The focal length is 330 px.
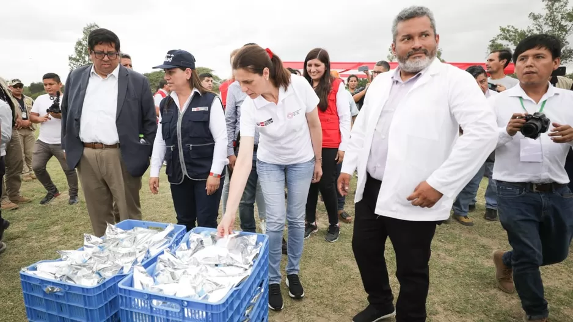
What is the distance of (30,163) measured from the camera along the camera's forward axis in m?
6.29

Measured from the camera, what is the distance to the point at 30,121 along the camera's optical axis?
5.16 m

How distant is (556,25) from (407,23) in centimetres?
3262

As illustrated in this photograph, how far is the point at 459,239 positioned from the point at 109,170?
3777 millimetres

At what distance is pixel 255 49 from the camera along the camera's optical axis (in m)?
2.08

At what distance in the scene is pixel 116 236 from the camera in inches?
75.1

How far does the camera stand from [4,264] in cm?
312

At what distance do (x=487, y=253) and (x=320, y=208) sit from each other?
7.10 feet

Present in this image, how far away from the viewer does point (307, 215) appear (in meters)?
3.88

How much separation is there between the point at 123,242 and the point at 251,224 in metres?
1.49

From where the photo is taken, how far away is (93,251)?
5.66 feet

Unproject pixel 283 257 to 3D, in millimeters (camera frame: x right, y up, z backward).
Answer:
(-34, -985, -3330)

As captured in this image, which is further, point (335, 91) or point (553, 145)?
point (335, 91)

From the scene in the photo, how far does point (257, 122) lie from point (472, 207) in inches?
159

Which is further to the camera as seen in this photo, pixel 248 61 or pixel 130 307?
pixel 248 61

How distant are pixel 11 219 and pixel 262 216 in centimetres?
350

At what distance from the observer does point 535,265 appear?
85.0 inches

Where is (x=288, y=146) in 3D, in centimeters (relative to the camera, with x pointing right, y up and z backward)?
(2, 10, -237)

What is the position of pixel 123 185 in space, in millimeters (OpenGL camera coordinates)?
(-1480, -224, -2947)

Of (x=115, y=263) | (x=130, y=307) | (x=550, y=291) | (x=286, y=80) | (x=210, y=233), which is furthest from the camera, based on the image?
(x=550, y=291)

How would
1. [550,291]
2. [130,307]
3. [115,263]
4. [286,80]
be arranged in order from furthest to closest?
1. [550,291]
2. [286,80]
3. [115,263]
4. [130,307]

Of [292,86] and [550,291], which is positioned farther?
[550,291]

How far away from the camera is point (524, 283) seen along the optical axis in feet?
7.24
